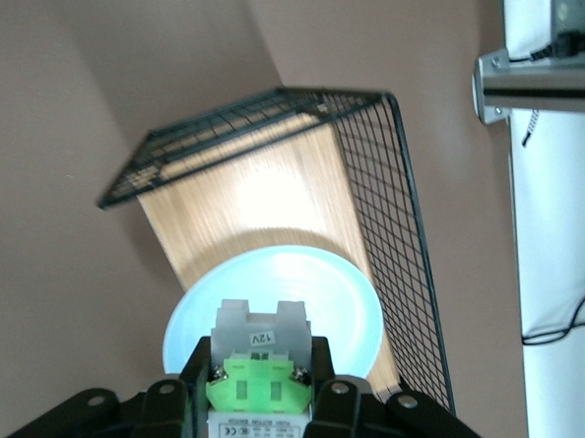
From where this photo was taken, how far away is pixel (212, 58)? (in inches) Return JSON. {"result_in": 15.5}
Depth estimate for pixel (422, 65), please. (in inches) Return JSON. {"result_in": 17.8}
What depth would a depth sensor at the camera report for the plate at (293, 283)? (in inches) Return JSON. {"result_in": 12.1}
